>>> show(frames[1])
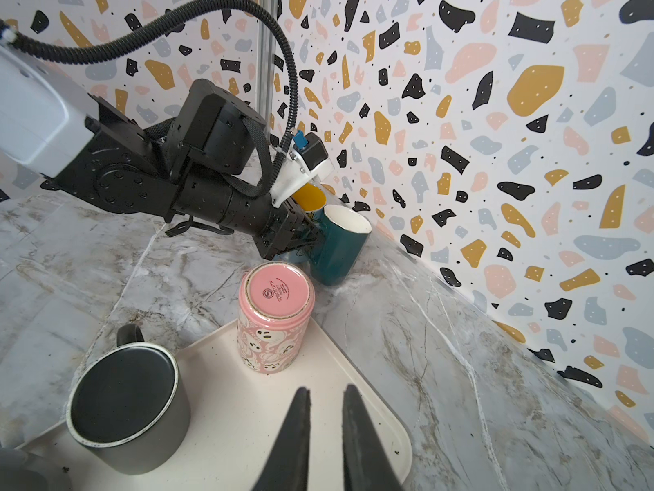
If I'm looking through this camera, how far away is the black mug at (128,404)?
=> 9.2 in.
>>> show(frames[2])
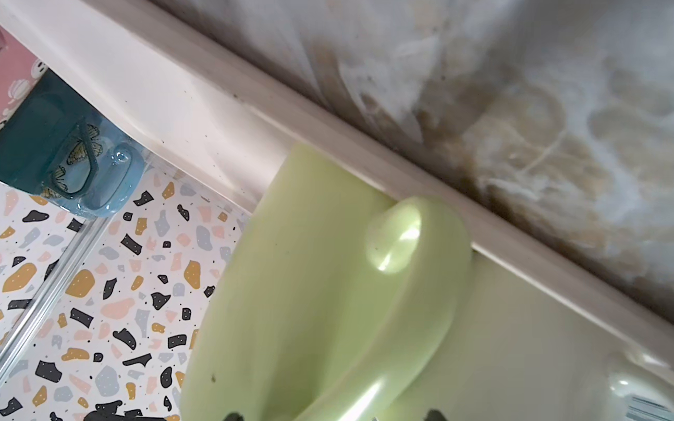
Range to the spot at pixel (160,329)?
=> 31.3 in.
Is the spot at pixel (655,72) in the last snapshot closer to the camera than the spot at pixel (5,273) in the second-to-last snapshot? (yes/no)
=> Yes.
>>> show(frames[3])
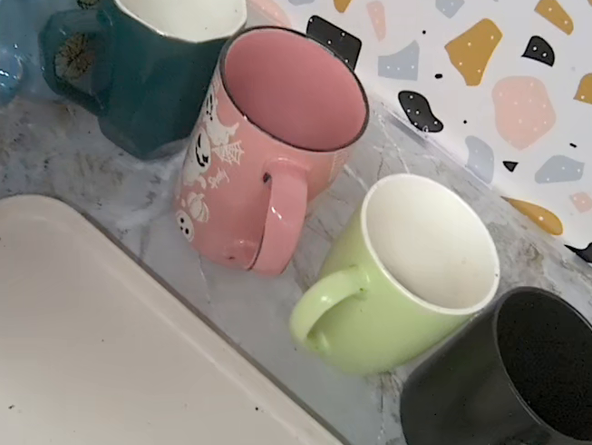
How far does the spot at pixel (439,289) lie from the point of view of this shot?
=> 13.9 in.
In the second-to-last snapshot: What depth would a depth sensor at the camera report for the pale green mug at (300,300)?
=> 4.1 in.
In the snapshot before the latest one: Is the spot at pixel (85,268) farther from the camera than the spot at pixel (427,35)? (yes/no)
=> Yes.
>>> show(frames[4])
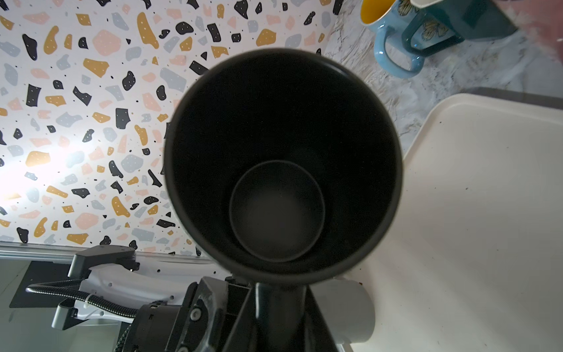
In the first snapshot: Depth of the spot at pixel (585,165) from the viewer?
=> 14.9 in.
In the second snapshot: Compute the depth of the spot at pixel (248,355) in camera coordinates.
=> 4.1 in.
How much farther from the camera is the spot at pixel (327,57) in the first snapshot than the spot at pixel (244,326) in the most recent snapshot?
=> 20.8 in.
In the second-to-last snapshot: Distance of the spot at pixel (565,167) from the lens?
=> 20.9 in.
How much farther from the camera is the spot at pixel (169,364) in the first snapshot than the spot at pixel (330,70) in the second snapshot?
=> 6.3 in.
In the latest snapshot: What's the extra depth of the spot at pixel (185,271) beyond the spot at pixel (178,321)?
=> 10.6 in.
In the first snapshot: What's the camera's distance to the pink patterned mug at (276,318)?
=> 11.3 in.
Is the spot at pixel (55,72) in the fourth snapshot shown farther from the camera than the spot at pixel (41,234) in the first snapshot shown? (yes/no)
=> Yes.
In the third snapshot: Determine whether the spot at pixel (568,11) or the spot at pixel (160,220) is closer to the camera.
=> The spot at pixel (160,220).
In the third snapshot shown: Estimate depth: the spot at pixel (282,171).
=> 11.8 in.
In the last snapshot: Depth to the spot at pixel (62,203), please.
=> 26.2 in.
